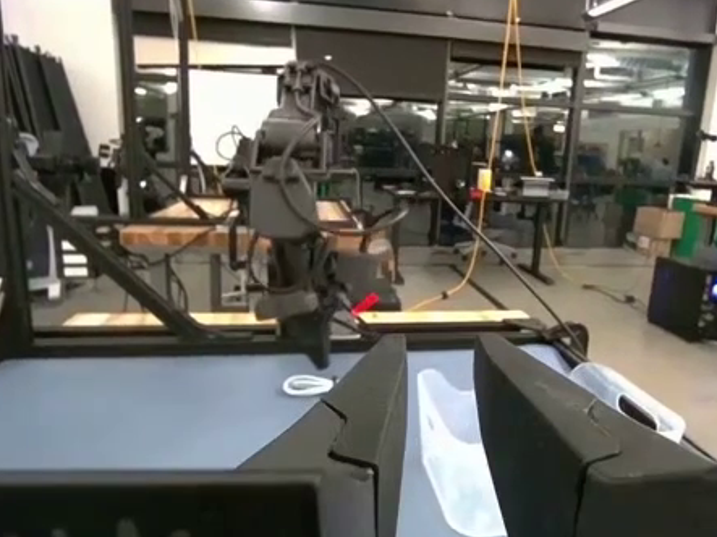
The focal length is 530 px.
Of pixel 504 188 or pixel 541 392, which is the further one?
pixel 504 188

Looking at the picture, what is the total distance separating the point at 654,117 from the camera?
4982 millimetres

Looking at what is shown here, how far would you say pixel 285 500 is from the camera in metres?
0.04

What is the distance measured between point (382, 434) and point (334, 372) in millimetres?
609

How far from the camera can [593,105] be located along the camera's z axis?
16.179 ft

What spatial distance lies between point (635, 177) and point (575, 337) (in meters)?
5.11

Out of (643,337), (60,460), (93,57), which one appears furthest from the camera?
(93,57)

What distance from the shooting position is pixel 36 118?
3.67m

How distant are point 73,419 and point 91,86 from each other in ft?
12.56

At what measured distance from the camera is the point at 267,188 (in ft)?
1.66

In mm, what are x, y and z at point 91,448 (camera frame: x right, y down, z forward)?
(-245, 167, 503)

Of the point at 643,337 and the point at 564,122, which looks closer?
the point at 643,337

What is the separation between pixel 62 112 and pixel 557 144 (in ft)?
13.46

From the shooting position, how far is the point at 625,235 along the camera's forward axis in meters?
5.22

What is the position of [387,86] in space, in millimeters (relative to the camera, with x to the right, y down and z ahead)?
(268, -1614, 4667)

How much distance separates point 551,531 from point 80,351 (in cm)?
74.8

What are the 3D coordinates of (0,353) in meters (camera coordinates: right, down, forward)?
(-0.444, 0.106, 0.689)

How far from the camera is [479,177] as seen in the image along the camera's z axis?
4.03m

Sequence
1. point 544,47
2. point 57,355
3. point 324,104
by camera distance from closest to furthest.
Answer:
point 324,104 < point 57,355 < point 544,47

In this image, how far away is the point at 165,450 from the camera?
499 mm

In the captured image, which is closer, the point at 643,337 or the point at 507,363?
the point at 507,363

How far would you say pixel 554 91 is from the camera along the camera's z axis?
189.61 inches
